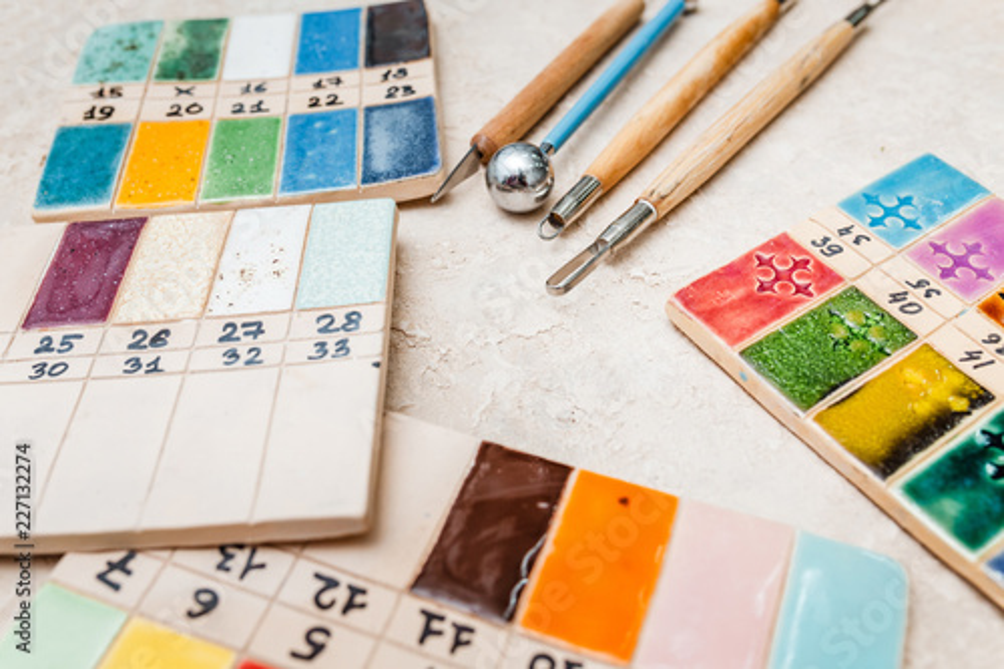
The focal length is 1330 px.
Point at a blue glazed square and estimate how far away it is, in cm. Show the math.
Location: (912, 199)
Endpoints: (852, 217), (980, 185)
Span in pixels = √((980 − 852)² + (217 − 185)²) = 132 px
Actual span ≈ 3.0 cm
Distance from the camera = focal length × actual span / span in pixels = 1330 × 3.0 / 132 = 30.2 cm
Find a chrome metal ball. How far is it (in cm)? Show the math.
Location: (519, 177)
Endpoints: (511, 209), (529, 145)
Span in pixels = √((529 − 511)² + (209 − 145)²) = 66 px
Actual span ≈ 1.5 cm
Distance from the camera = focal length × actual span / span in pixels = 1330 × 1.5 / 66 = 30.2 cm
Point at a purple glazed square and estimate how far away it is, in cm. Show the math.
Location: (85, 274)
Endpoints: (31, 328), (127, 219)
Span in pixels = √((127 − 31)² + (328 − 219)²) = 145 px
Actual span ≈ 3.1 cm
Distance from the camera = focal length × actual span / span in pixels = 1330 × 3.1 / 145 = 28.4 cm
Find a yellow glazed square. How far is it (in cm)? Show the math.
Location: (904, 410)
Endpoints: (838, 440), (972, 380)
Span in pixels = √((972 − 838)² + (440 − 380)²) = 147 px
Actual span ≈ 2.9 cm
Distance from the camera = focal length × actual span / span in pixels = 1330 × 2.9 / 147 = 26.2 cm
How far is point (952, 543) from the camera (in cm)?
24.4
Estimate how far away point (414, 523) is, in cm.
25.0
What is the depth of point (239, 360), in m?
0.268
